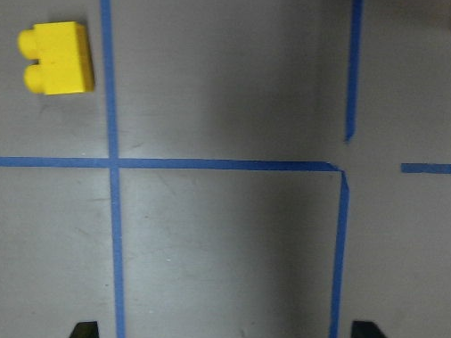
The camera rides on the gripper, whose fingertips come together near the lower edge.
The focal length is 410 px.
Q: Give the horizontal offset in the image from the fingertips to the yellow block seen at (58, 57). I need it in centimetres.
A: 13.8 left
Q: Given the gripper's current pointing direction, how far ahead of the fingertips is the yellow block seen at (58, 57) in centimetres? Just the number.
A: 22.7
